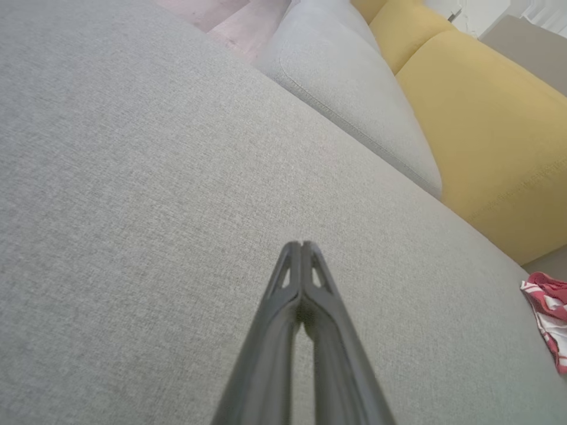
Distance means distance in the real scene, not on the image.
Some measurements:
[INFO] Euclidean distance pixel (238, 301) to pixel (308, 232): 91mm
[INFO] pixel (106, 157) camera distance: 194mm
[INFO] larger camera distance pixel (368, 340) or pixel (182, 315): pixel (368, 340)
[INFO] range to pixel (308, 232): 248mm
[INFO] pixel (428, 65) depth from viewpoint: 1244mm
[INFO] pixel (238, 301) z distance from camera: 184mm
[INFO] depth at pixel (69, 270): 149mm
